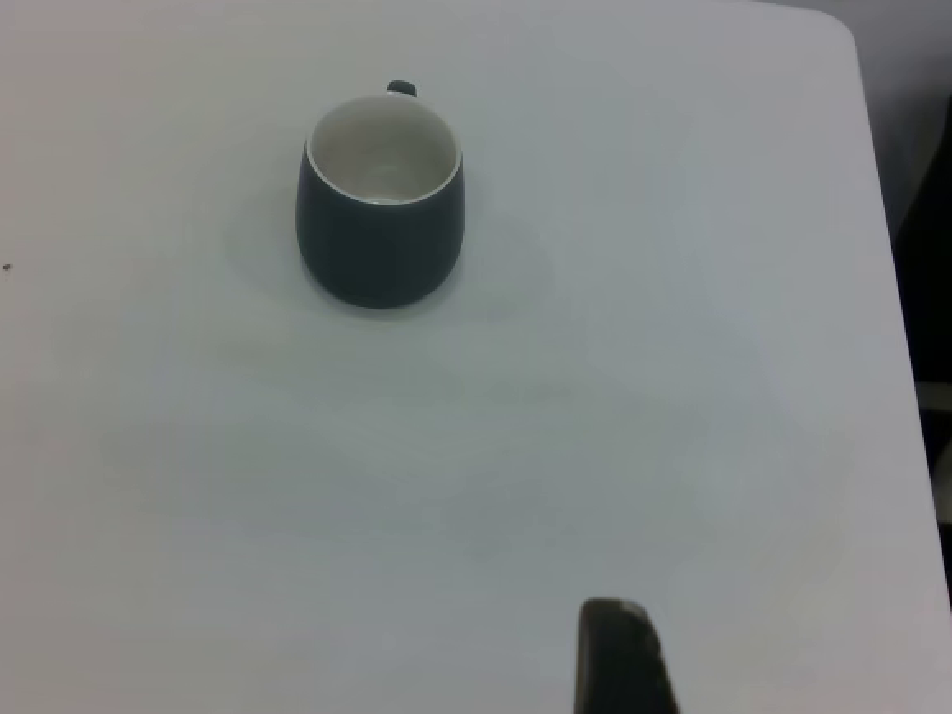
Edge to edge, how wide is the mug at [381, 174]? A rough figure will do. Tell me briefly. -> The width across the mug at [381, 174] works out to 0.09 meters.
